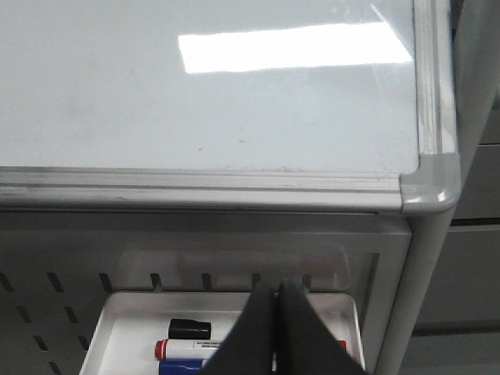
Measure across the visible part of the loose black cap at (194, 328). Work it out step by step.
Real size ≈ 3.4 cm
Opposite edges: (168, 328), (211, 329)
Size in the image = √((211 − 168)² + (329 − 328)²) = 43 px
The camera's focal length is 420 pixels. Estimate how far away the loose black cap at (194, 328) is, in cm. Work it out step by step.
Distance = focal length × real size / size in the image = 420 × 3.4 / 43 = 33.2 cm
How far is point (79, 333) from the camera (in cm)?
40.6
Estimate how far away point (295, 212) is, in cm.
23.1
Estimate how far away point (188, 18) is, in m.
0.245
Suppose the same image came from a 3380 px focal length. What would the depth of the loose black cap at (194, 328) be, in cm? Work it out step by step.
Distance = focal length × real size / size in the image = 3380 × 3.4 / 43 = 267.3 cm
